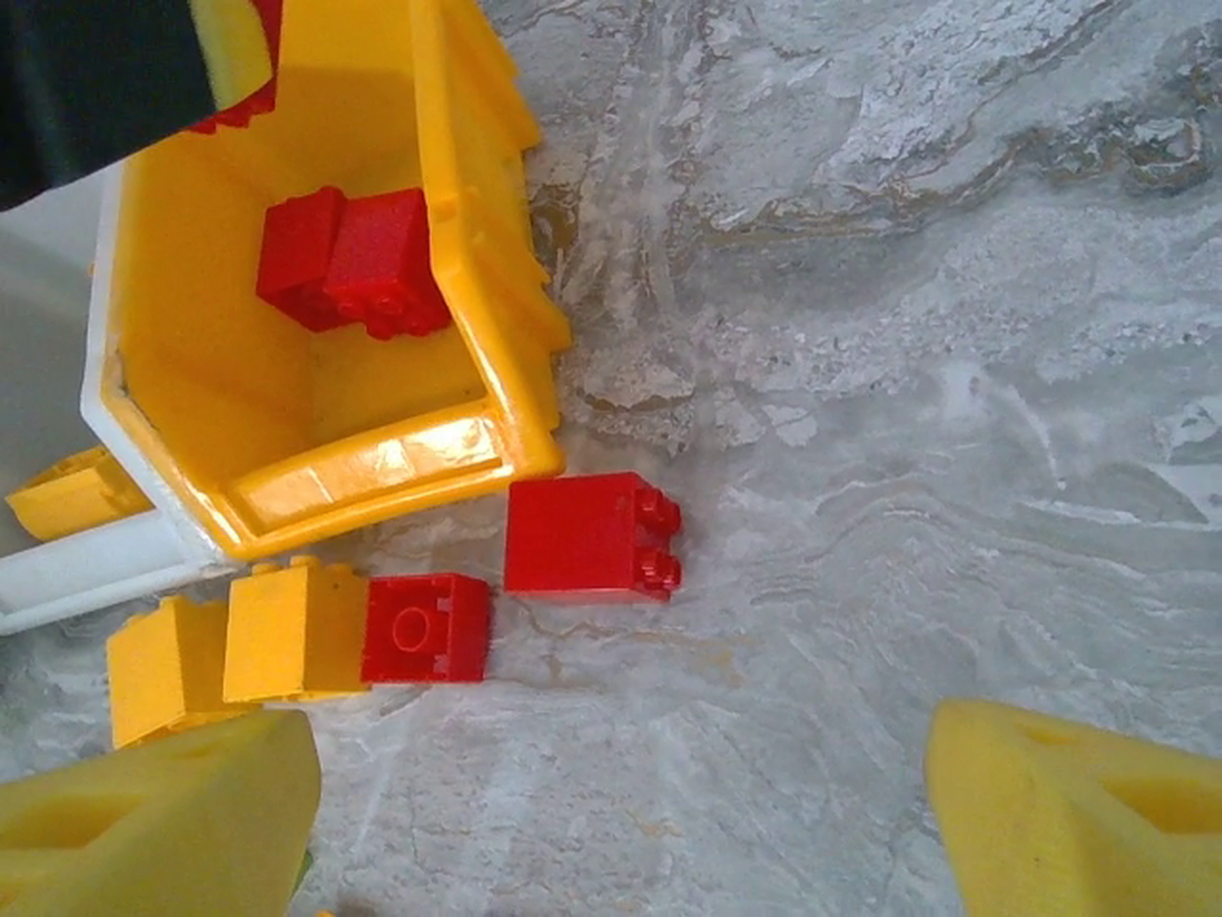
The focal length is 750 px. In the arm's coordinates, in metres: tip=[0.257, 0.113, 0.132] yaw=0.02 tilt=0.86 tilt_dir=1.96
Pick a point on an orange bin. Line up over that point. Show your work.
Orange bin: pixel (476, 289)
Where the gripper would land: (794, 732)
Error right in the image: about -0.055 m
Error up in the image: about 0.106 m
Image right, in the arm's axes = (cos(yaw), sin(yaw)) = (cos(0.02), sin(0.02)) = (1.000, 0.020)
Image up, in the arm's axes = (-sin(yaw), cos(yaw)) = (-0.020, 1.000)
Move = error right * image right + error up * image up = -0.055 * (1.000, 0.020) + 0.106 * (-0.020, 1.000) = (-0.057, 0.105) m
New position = tip + move = (0.257, 0.113) + (-0.057, 0.105) = (0.200, 0.218) m
Distance to move = sqrt((-0.057)^2 + 0.105^2) = 0.119 m
Lined up to begin with (within 0.02 m)? 0.119 >= 0.02, so no
